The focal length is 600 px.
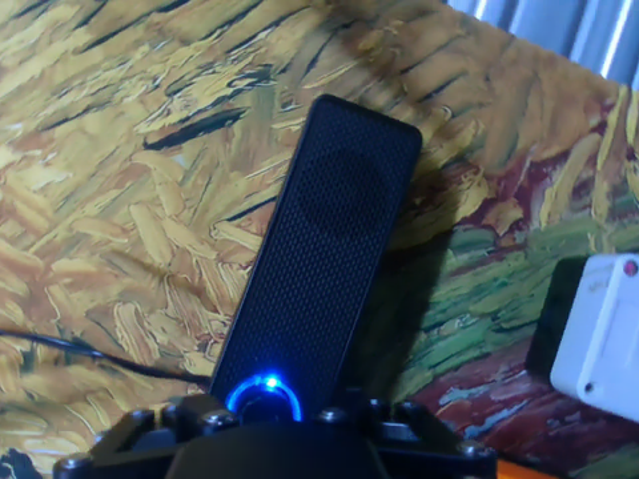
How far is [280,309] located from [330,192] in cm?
6.2

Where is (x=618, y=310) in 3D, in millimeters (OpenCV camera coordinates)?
(135, 32, 282)

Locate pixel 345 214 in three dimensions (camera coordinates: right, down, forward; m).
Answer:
(0.013, -0.012, 0.292)

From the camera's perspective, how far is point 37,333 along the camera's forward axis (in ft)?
1.103

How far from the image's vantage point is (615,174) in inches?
13.81

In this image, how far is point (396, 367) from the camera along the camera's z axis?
0.341m

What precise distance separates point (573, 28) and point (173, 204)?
0.252 meters

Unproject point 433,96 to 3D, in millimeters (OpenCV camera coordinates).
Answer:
(65, -82, 349)

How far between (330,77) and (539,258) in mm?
157

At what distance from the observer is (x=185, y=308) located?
1.109 ft

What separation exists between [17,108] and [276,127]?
15.1 centimetres

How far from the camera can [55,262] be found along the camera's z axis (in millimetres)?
339

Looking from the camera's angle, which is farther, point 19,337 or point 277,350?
point 19,337

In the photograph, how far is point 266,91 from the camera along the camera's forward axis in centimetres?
34.6

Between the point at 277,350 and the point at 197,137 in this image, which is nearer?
the point at 277,350

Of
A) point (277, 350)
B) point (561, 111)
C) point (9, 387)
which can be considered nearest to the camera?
point (277, 350)

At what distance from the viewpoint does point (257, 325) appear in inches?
11.34

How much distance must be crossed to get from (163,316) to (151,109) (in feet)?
0.391

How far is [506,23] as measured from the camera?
1.162 feet

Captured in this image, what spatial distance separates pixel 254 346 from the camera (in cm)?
28.8

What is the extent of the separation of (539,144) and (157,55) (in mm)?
226

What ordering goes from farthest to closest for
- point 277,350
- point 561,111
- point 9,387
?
point 561,111 → point 9,387 → point 277,350
